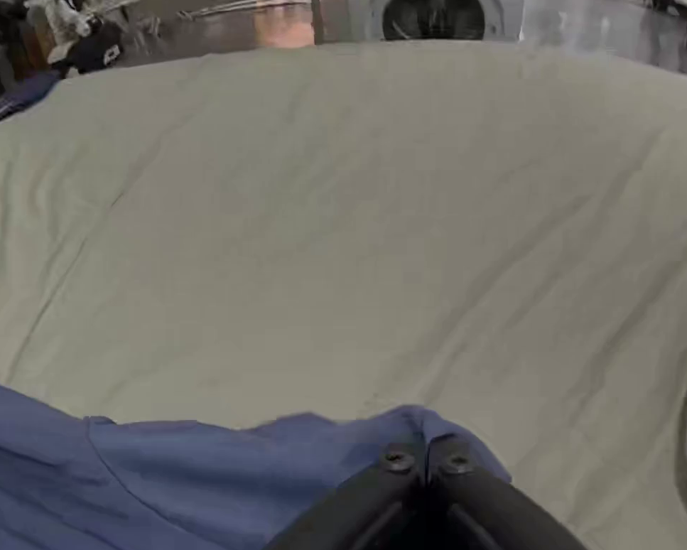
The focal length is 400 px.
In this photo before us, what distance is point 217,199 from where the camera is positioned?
449 millimetres

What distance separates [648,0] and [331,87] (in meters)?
6.617

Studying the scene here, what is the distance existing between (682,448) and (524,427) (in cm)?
12.3

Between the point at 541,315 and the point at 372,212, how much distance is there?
0.191 m

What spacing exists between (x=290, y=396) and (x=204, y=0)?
1.350m

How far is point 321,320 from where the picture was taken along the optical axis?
32.8 cm

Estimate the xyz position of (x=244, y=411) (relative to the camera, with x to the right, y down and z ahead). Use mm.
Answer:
(-76, 101, 289)

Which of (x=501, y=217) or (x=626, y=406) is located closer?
(x=626, y=406)

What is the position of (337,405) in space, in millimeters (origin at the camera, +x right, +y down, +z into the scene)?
(-7, 93, 282)

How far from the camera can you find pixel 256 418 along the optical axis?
11.20 inches

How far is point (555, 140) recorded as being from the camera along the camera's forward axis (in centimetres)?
45.0

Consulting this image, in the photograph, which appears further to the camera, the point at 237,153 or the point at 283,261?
the point at 237,153

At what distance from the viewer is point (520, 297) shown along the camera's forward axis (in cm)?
31.0

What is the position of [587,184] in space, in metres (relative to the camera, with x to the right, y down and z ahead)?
(0.271, -0.103, 0.388)

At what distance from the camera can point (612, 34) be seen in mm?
2778

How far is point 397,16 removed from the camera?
3.873ft

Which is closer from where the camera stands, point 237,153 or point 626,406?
point 626,406

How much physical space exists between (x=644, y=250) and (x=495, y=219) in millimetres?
156

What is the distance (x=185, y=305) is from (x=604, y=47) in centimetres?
366.1

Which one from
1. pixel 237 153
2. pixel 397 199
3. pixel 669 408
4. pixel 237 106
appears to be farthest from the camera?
pixel 237 106

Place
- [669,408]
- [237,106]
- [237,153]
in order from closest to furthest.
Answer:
[669,408] < [237,153] < [237,106]

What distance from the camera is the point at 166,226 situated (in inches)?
17.02

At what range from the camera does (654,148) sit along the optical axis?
426 mm
